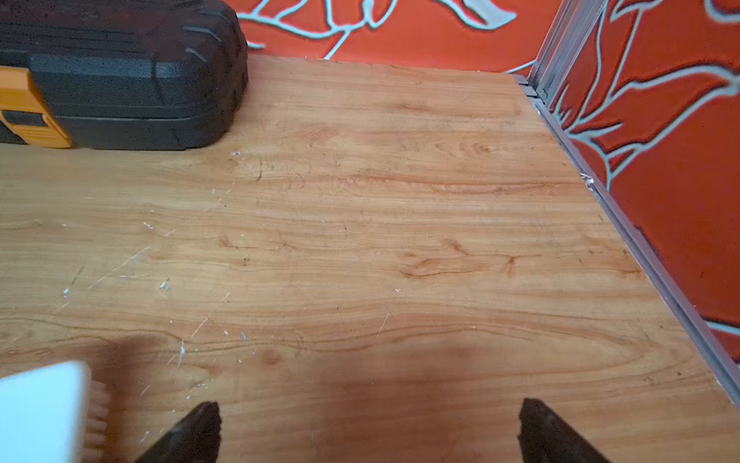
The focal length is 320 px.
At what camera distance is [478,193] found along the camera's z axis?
270 mm

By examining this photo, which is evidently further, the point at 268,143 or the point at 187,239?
the point at 268,143

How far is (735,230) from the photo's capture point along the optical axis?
9.18 inches

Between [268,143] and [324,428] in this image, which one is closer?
[324,428]

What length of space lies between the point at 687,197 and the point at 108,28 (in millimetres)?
472

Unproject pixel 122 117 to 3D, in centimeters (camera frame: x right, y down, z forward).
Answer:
(-18.3, -7.8, 23.6)

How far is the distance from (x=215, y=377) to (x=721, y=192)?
0.369m

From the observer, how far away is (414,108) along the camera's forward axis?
343 millimetres

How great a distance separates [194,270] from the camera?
195 millimetres

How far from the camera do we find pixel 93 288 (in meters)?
0.181

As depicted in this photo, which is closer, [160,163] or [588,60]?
[160,163]

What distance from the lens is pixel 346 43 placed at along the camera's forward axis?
42.2cm

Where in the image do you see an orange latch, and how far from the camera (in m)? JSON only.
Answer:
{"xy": [8, 92], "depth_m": 0.213}

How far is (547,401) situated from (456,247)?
0.335 ft

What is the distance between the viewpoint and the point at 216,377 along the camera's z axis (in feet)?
0.524

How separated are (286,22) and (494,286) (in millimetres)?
384

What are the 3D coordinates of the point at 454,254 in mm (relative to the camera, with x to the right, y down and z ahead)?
(60, 15, 227)

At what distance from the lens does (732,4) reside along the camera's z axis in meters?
0.245
